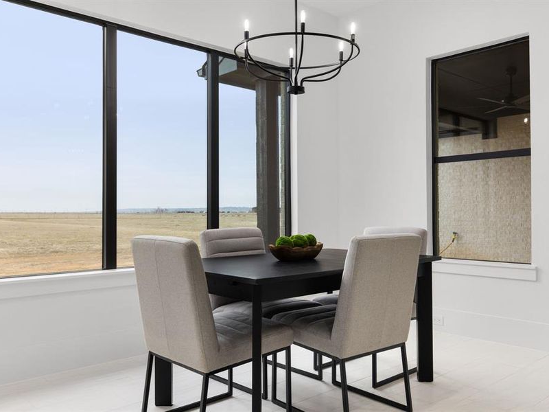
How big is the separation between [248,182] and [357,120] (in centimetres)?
126

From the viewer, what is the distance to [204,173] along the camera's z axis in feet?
12.8

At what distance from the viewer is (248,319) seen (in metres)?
2.38

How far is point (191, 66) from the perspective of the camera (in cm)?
382

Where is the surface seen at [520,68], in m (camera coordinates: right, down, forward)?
(1.86, -1.04, 3.70)

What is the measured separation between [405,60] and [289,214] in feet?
5.60

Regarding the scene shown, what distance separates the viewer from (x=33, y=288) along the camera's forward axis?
2865 mm

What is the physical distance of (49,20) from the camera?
310cm

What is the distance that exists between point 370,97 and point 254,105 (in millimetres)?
1097

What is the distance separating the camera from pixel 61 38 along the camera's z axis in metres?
3.16

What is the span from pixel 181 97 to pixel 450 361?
2680mm

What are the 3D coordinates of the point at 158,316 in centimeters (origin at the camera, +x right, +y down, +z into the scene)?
(-50, 47, 209)

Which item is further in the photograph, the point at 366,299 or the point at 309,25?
the point at 309,25

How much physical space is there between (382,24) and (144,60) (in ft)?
7.24

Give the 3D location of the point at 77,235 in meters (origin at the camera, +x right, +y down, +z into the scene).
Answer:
(-1.30, 0.20, 3.20)

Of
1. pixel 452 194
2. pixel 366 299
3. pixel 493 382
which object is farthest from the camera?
pixel 452 194

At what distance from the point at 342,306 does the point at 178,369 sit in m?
1.40

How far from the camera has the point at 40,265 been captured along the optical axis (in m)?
3.04

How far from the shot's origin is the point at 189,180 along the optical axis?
379 centimetres

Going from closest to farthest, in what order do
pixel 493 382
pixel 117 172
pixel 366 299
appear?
pixel 366 299 → pixel 493 382 → pixel 117 172

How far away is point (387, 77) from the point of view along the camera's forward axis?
14.4 feet

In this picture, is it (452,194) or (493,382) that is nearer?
(493,382)
